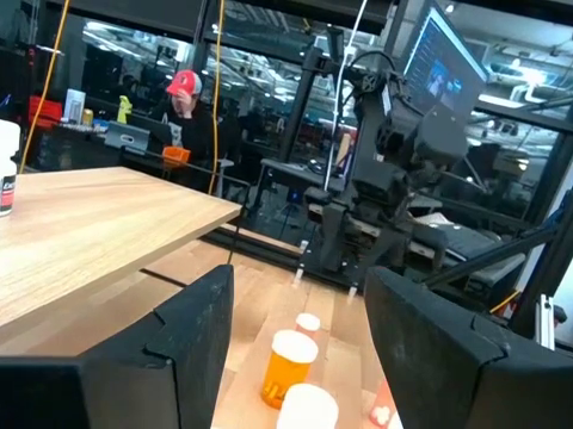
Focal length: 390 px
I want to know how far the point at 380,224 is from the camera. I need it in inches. 19.0 in, roughly.
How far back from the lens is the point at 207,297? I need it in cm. The depth is 8.3 cm.
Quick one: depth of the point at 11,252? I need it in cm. Looks like 23.2 cm.
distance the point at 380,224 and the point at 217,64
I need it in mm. The distance is about 2852 mm.
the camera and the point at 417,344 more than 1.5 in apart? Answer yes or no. Yes.
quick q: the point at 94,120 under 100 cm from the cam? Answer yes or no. No.
